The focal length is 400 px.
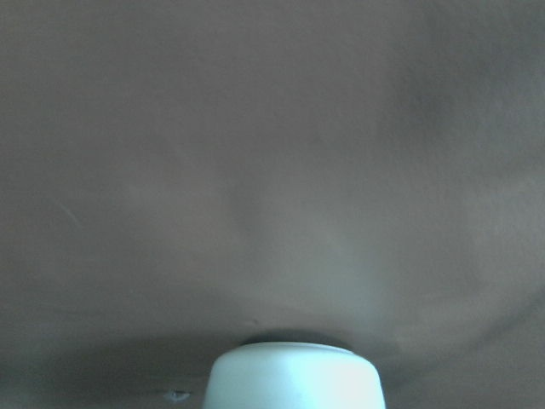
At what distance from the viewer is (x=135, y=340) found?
0.146 m

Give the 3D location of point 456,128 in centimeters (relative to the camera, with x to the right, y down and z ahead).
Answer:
(3.0, -1.3, 6.5)

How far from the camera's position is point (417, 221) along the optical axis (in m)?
0.085

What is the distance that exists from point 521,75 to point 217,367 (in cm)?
11.8

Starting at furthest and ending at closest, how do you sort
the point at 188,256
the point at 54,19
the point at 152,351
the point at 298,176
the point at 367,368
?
1. the point at 152,351
2. the point at 367,368
3. the point at 188,256
4. the point at 298,176
5. the point at 54,19

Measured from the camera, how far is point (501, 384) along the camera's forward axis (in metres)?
0.162

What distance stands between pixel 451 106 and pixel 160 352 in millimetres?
137

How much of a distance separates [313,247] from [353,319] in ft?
0.135

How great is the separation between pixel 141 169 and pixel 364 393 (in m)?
0.090

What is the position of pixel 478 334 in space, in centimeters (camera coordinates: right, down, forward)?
(6.5, 4.1, 12.6)

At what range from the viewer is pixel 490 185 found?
0.075 meters

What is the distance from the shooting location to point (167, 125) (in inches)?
2.70

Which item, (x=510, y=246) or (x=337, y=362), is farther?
(x=337, y=362)

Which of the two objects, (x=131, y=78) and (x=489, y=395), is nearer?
(x=131, y=78)

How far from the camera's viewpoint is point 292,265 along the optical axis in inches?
3.96

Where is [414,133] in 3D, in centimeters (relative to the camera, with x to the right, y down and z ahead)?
(2.4, -1.2, 6.7)

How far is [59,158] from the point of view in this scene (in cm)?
7.6

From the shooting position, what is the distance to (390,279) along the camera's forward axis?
4.05 inches

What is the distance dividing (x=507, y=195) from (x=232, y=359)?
0.306ft

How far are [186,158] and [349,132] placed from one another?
3.0 cm

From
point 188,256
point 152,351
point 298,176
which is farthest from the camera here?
point 152,351

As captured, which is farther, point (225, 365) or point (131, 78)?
point (225, 365)

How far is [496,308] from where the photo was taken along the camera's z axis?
11.2 cm
